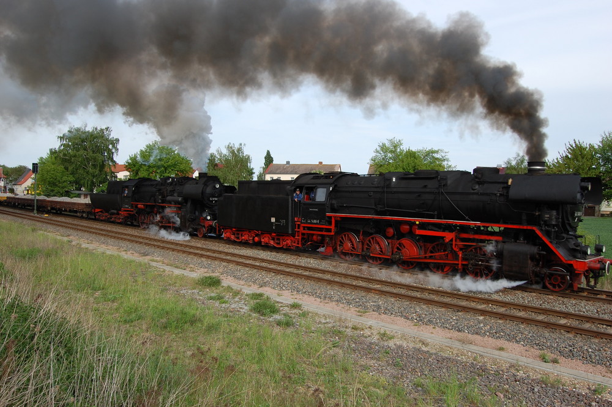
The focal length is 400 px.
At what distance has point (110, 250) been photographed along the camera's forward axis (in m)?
16.2

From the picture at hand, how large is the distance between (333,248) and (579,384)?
9.95 m

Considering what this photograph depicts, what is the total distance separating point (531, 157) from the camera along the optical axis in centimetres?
1216

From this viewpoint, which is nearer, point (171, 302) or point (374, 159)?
point (171, 302)

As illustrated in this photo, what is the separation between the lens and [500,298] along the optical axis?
9.76m

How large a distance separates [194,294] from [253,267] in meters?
3.33

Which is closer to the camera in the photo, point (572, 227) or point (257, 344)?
point (257, 344)

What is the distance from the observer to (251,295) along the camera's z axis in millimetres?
9477

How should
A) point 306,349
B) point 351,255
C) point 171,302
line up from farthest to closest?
point 351,255 > point 171,302 > point 306,349

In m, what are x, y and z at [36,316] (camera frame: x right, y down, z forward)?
(-3.26, 1.37, 4.81)

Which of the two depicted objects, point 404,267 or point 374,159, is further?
point 374,159

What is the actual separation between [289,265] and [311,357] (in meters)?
7.21

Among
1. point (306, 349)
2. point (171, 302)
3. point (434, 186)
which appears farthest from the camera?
point (434, 186)

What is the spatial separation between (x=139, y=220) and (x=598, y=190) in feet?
74.0

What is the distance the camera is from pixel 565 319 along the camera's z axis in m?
8.18

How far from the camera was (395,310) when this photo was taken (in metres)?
8.66

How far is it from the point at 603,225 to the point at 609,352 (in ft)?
120

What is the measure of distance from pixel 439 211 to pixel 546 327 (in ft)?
15.8

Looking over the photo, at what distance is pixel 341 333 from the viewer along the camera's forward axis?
7.10 meters

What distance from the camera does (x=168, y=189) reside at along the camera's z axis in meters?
21.9

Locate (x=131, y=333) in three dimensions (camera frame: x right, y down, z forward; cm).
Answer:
(-281, 210, 642)

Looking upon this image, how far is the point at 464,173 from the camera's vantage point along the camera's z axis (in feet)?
38.4

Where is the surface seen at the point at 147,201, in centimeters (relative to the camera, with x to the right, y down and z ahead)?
(-937, -11, 2358)
